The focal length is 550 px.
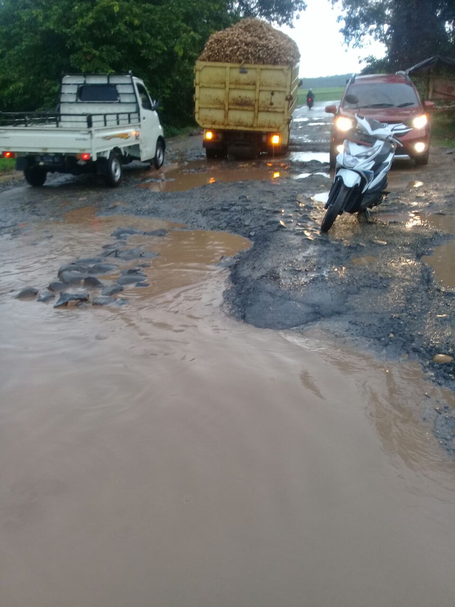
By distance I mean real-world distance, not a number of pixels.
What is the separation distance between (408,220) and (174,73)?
1541cm

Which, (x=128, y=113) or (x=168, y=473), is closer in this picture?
(x=168, y=473)

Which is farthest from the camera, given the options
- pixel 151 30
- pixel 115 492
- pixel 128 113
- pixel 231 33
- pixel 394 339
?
pixel 151 30

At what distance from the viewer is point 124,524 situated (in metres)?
2.24

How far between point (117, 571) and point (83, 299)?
9.18ft

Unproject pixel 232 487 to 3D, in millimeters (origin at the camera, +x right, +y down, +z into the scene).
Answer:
(24, 821, 2453)

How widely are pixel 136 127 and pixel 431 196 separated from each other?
5.92 m

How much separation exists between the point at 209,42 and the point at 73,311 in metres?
11.0

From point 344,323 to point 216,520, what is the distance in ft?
6.91

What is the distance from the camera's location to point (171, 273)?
5227 mm

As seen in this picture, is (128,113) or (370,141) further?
(128,113)

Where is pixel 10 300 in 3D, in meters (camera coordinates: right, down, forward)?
(-1.86, -0.02, 4.69)

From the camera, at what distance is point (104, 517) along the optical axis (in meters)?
2.28

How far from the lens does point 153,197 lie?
873cm

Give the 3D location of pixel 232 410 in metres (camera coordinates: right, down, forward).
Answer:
(0.02, 0.59, 3.01)

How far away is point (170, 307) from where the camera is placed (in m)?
4.44

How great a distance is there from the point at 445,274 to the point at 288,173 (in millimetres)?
6456

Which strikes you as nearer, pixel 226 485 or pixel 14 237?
pixel 226 485

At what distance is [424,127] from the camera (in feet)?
34.4

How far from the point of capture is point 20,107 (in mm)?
19781

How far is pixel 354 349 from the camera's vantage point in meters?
3.66

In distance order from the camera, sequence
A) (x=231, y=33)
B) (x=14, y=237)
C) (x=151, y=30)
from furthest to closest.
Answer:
1. (x=151, y=30)
2. (x=231, y=33)
3. (x=14, y=237)

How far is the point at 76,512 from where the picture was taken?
231cm
